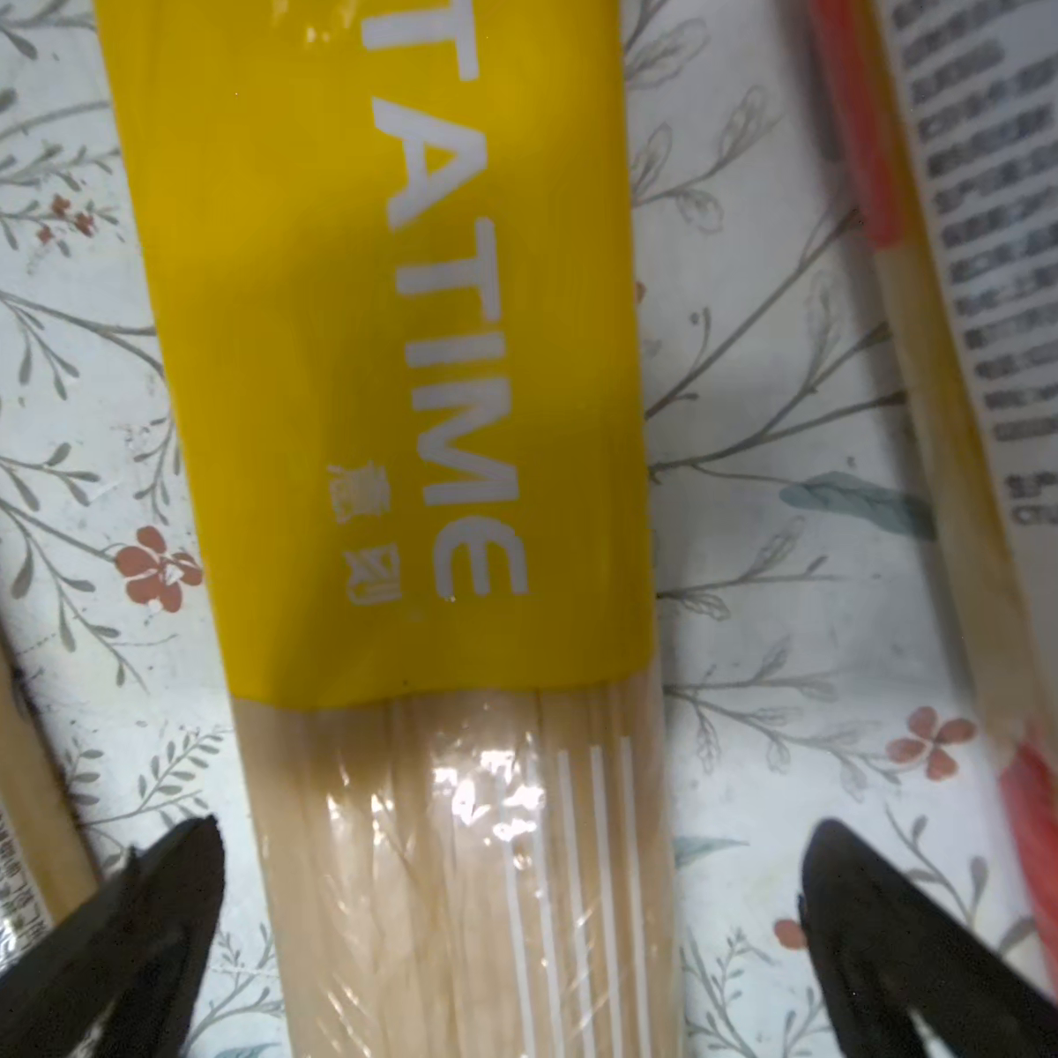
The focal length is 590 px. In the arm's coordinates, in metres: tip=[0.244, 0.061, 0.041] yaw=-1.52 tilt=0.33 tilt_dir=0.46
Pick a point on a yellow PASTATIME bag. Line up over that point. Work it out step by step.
Yellow PASTATIME bag: pixel (394, 367)
Where the gripper would land: (508, 838)
Offset right in the picture ≈ -0.017 m
Offset up in the picture ≈ 0.072 m
Picture right, in the arm's axes = (cos(yaw), sin(yaw)) = (cos(-1.52), sin(-1.52)) = (0.051, -0.999)
Picture up, in the arm's axes = (-sin(yaw), cos(yaw)) = (0.999, 0.051)
Move = offset right · picture right + offset up · picture up = -0.017 · (0.051, -0.999) + 0.072 · (0.999, 0.051) = (0.071, 0.021) m
Target = tip + move = (0.244, 0.061) + (0.071, 0.021) = (0.315, 0.082) m
Distance to move = √(0.071² + 0.021²) = 0.074 m
Lined up already (within 0.02 m)? 0.074 ≥ 0.02, so no
